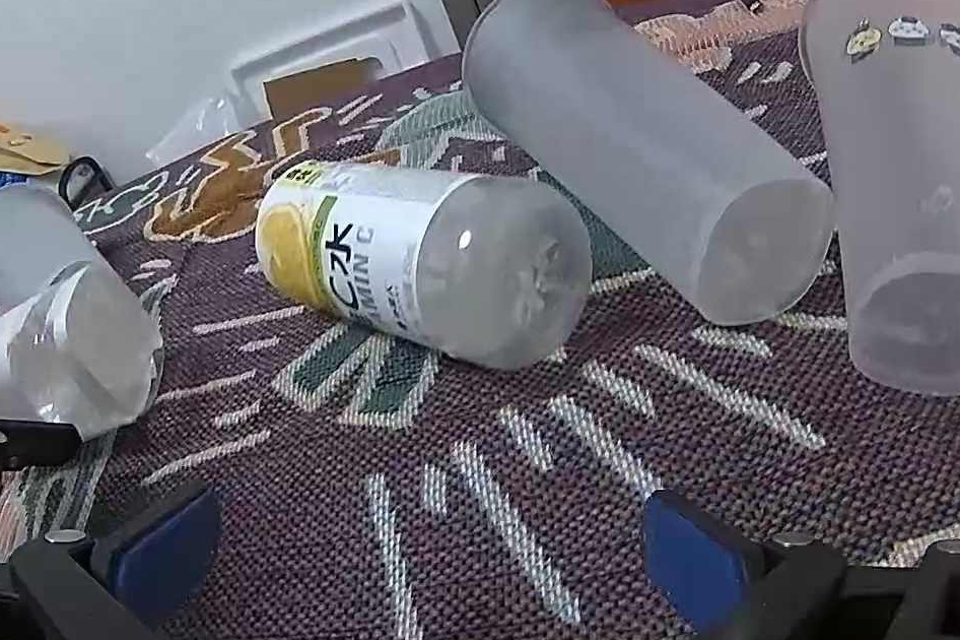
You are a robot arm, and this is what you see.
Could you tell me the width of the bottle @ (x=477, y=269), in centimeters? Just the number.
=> 5.7
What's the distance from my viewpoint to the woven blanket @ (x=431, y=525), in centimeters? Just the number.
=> 21.8
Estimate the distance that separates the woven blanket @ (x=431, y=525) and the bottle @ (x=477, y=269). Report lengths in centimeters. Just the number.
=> 7.8
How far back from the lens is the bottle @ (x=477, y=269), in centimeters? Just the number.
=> 22.8
